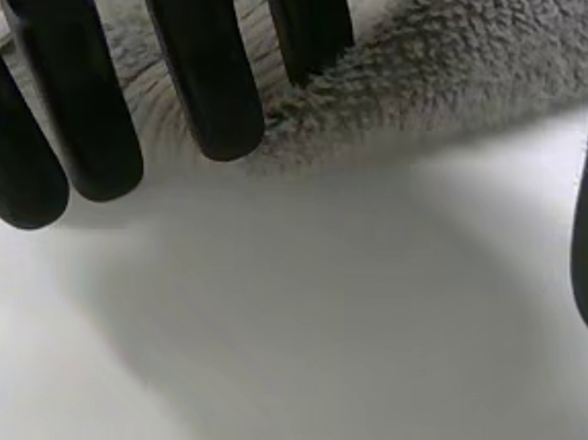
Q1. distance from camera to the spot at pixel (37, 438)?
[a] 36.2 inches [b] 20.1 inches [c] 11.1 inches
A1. c

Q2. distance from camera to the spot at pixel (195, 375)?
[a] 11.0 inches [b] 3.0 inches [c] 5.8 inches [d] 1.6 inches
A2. a

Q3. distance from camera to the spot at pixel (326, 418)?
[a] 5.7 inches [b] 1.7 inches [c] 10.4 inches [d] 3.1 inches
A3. c

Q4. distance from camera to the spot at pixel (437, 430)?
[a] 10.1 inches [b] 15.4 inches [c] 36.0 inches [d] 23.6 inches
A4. a

